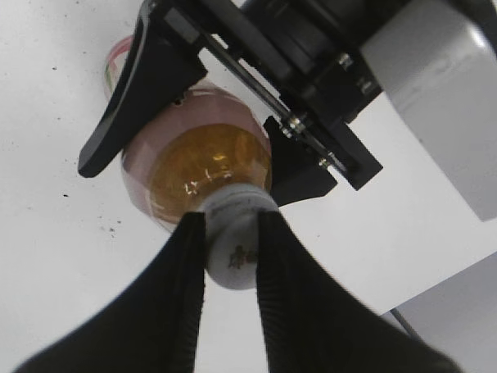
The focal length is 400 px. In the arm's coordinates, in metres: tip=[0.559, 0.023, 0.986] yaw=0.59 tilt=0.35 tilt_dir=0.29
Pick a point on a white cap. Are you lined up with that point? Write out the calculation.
White cap: pixel (233, 252)
Where the gripper would land: (233, 246)
Error right in the image ≈ -0.003 m
Error up in the image ≈ 0.006 m
Image right, in the arm's axes = (cos(yaw), sin(yaw)) = (cos(0.59), sin(0.59)) = (0.831, 0.556)
Image up, in the arm's axes = (-sin(yaw), cos(yaw)) = (-0.556, 0.831)
Move = error right * image right + error up * image up = -0.003 * (0.831, 0.556) + 0.006 * (-0.556, 0.831) = (-0.006, 0.003) m
Goal = tip + move = (0.559, 0.023) + (-0.006, 0.003) = (0.553, 0.026) m
Length of the move = sqrt((-0.006)^2 + 0.003^2) = 0.007 m
Lined up (within 0.02 m)? 0.007 < 0.02, so yes
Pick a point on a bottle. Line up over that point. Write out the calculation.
Bottle: pixel (195, 156)
Where the gripper would land: (233, 246)
Error right in the image ≈ -0.004 m
Error up in the image ≈ 0.019 m
Image right, in the arm's axes = (cos(yaw), sin(yaw)) = (cos(0.59), sin(0.59)) = (0.831, 0.556)
Image up, in the arm's axes = (-sin(yaw), cos(yaw)) = (-0.556, 0.831)
Move = error right * image right + error up * image up = -0.004 * (0.831, 0.556) + 0.019 * (-0.556, 0.831) = (-0.014, 0.014) m
Goal = tip + move = (0.559, 0.023) + (-0.014, 0.014) = (0.545, 0.037) m
Length of the move = sqrt((-0.014)^2 + 0.014^2) = 0.01980 m
Lined up already (within 0.02 m)? 0.01980 < 0.02, so yes
